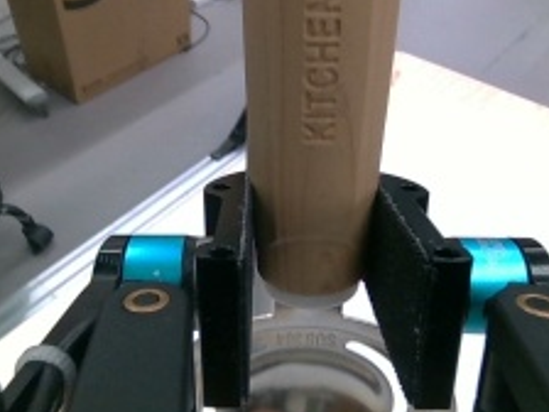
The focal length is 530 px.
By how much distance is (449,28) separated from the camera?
84.96 inches

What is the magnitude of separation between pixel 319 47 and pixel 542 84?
2080 millimetres

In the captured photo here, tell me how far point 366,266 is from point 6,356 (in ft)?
1.261

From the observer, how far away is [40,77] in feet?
5.655

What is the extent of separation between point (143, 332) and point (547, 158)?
61.0 centimetres

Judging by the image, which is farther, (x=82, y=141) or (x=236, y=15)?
(x=236, y=15)

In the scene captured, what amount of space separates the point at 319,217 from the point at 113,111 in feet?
5.521

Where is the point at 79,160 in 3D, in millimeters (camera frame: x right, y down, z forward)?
(-555, -129, 1498)

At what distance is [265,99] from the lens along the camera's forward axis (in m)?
0.087

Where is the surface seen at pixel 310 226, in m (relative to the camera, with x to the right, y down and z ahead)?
(0.006, 0.004, 0.095)

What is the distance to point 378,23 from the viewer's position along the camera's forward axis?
0.081m

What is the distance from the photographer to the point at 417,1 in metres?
2.330

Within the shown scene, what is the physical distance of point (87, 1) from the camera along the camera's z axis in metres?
1.514

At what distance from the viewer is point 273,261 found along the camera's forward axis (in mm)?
99

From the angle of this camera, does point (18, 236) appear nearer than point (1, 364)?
No

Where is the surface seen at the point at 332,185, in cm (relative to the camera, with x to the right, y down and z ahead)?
(1.0, -0.4, 9.2)

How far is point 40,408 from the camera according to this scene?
0.060 m

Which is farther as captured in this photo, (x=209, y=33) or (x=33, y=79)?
(x=209, y=33)

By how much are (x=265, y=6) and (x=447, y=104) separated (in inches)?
24.05

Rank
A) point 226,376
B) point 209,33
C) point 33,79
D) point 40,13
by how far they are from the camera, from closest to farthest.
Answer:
point 226,376, point 40,13, point 33,79, point 209,33

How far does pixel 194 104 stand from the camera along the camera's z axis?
172.2 centimetres

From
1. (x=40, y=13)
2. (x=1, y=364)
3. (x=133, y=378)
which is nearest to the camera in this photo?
(x=133, y=378)
